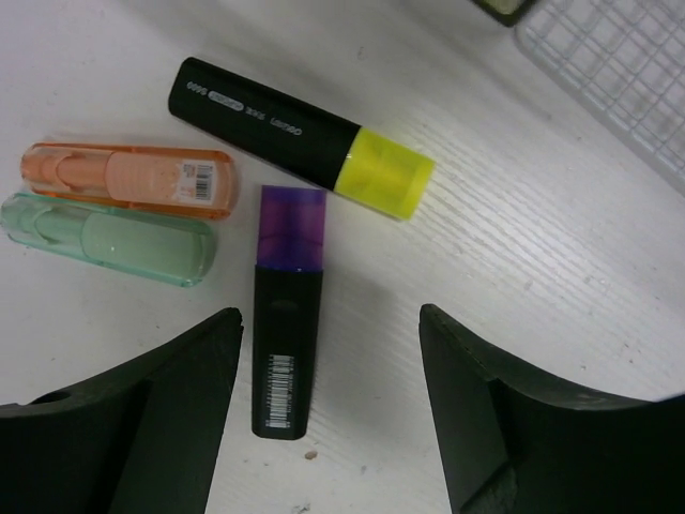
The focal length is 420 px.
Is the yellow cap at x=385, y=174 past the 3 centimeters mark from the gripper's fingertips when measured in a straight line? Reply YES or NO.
YES.
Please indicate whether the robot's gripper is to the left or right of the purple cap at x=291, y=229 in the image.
right
